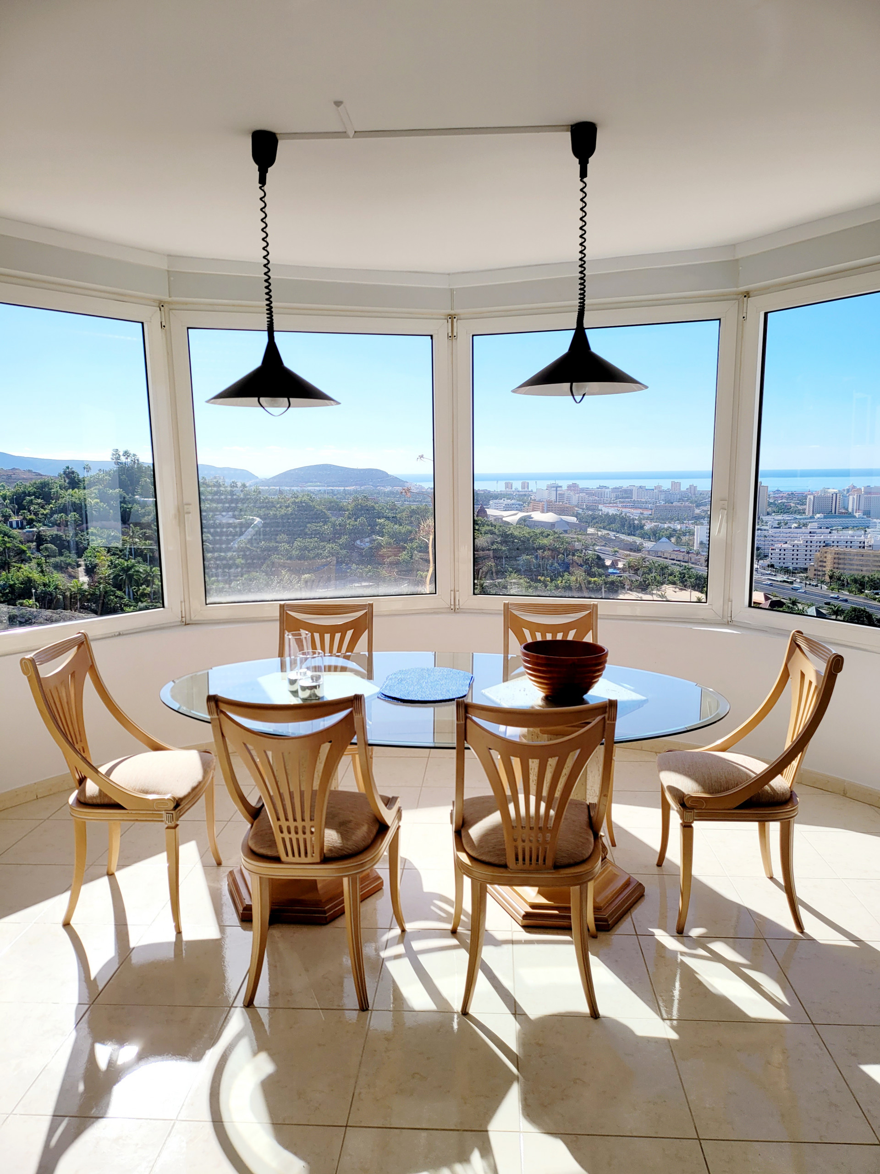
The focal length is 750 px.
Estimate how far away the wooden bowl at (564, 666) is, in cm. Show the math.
Edge pixels: (521, 658), (607, 658)
True span: about 28.7 cm
Span in the image = 607 - 521 = 86 px
Depth = focal length * true span / span in the image = 750 * 28.7 / 86 = 250.3 cm
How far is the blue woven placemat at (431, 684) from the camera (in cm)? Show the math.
Edge pixels: (380, 686), (470, 683)
True span: about 33.2 cm
Span in the image = sqrt((470 - 380)^2 + (686 - 683)^2) = 90 px
Depth = focal length * true span / span in the image = 750 * 33.2 / 90 = 276.7 cm
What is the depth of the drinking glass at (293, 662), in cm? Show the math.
Edge pixels: (298, 630), (297, 695)
True span: about 23.3 cm
Span in the image = sqrt((298 - 297)^2 + (695 - 630)^2) = 65 px
Depth = focal length * true span / span in the image = 750 * 23.3 / 65 = 268.8 cm
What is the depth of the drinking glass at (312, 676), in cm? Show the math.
Edge pixels: (311, 651), (311, 701)
True span: about 17.6 cm
Span in the image = 701 - 651 = 50 px
Depth = focal length * true span / span in the image = 750 * 17.6 / 50 = 264.0 cm
